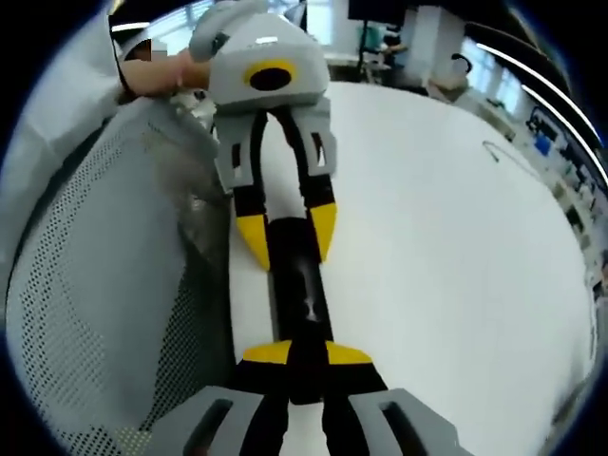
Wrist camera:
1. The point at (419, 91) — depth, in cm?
131.5
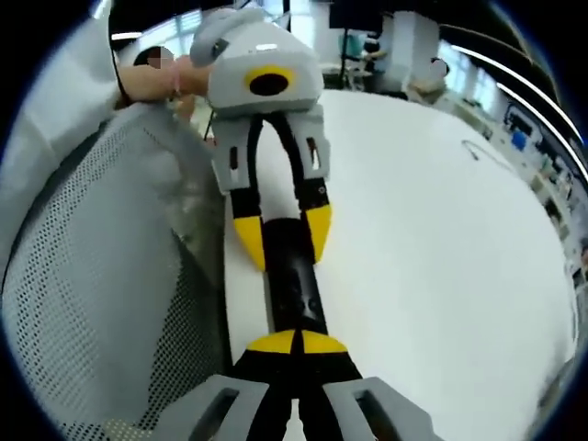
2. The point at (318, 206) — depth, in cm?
14.2
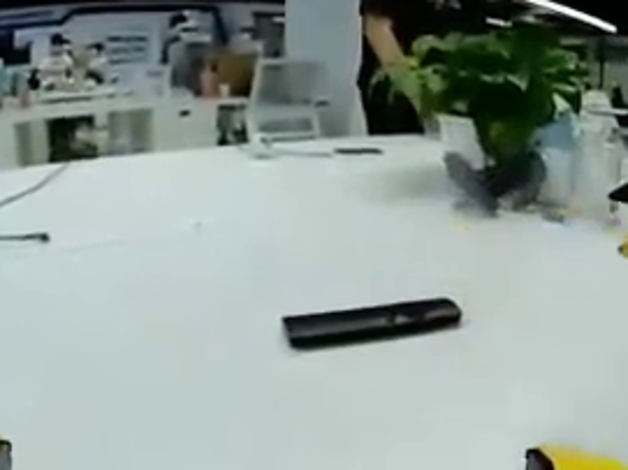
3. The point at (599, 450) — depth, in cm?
24.9
